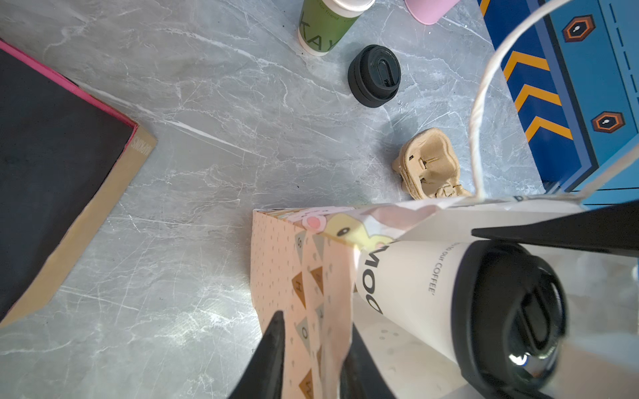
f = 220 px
the green cup at (x=324, y=27) side relative to gripper (left/right) = Right.
L/R offset to the white cup at (x=415, y=287) = 7.2 cm to the right.
the green cup at (x=324, y=27) up/down from approach axis (gripper frame) = 14.2 cm up.
